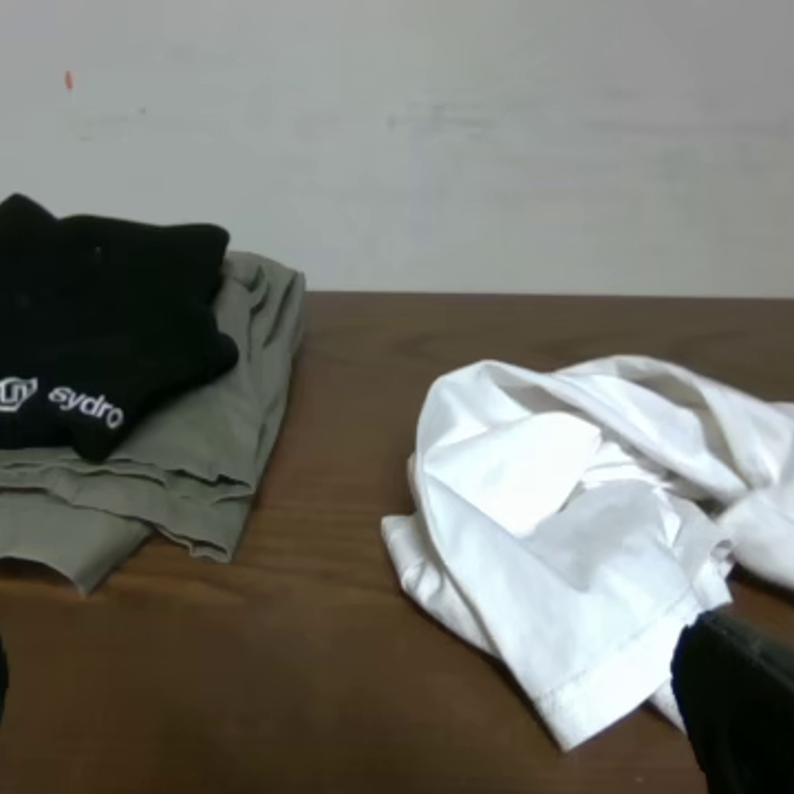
From the end effector fingertips to the white fabric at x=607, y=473 it is 28 cm.
